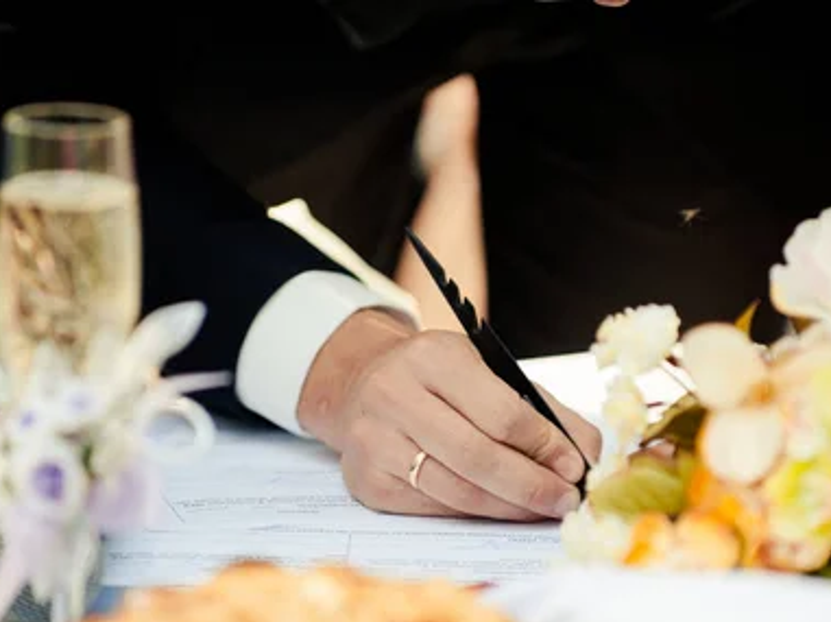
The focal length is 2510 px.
Give an estimate of the overall length of the white document at (328, 520). Tell me briefly.
Maybe 0.28 metres.
Guess how far the white shirt cuff is from the lens. Answer in a sentence.
It's 1.41 metres away.
Say which is nearer to the lens: the champagne flute at (66, 269) or the white document at (328, 520). Answer in a sentence.
The nearer one is the champagne flute.
